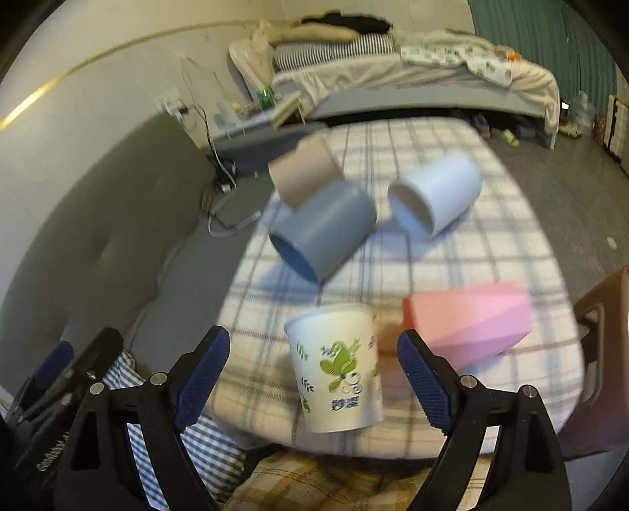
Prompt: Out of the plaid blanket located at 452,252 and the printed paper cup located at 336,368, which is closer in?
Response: Should be the printed paper cup.

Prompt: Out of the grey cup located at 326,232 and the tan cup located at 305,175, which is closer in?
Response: Should be the grey cup.

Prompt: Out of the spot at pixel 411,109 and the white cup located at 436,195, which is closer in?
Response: Should be the white cup located at 436,195.

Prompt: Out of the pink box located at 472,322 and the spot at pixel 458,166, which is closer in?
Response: Should be the pink box located at 472,322.

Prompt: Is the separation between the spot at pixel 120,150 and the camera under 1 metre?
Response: Yes

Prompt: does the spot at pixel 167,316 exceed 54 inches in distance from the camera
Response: No

